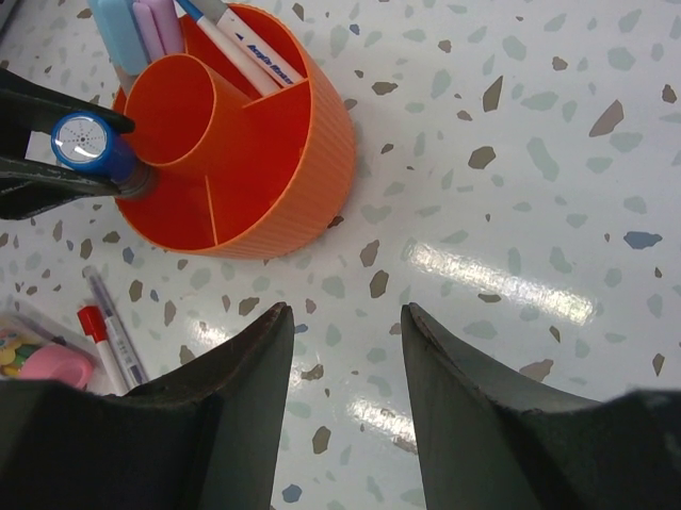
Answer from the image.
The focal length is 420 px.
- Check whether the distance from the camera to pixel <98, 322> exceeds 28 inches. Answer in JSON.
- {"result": false}
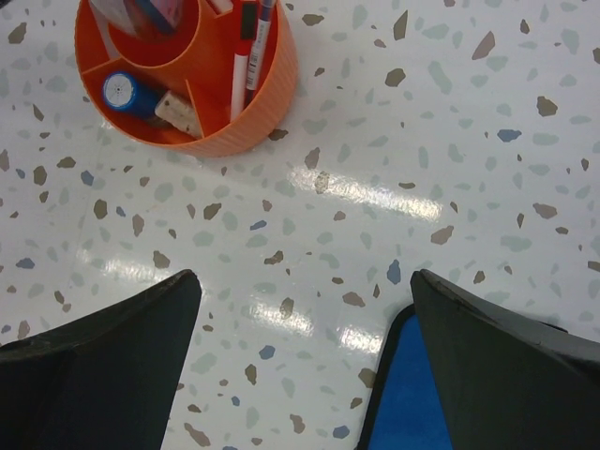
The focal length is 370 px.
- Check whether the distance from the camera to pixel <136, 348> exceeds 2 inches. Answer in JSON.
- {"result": true}
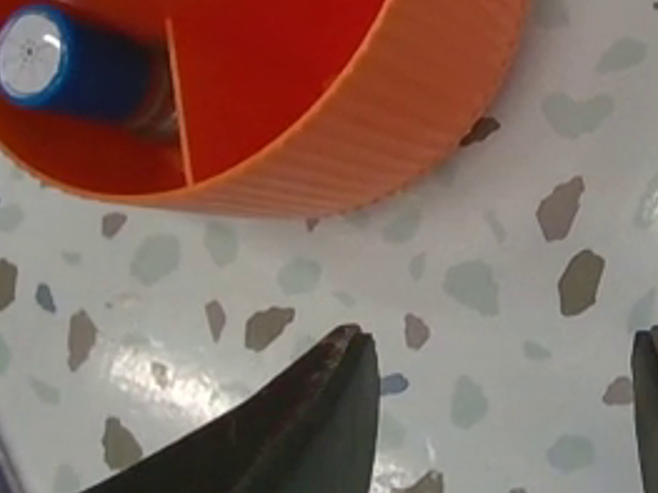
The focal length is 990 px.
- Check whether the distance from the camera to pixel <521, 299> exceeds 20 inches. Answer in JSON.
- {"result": false}
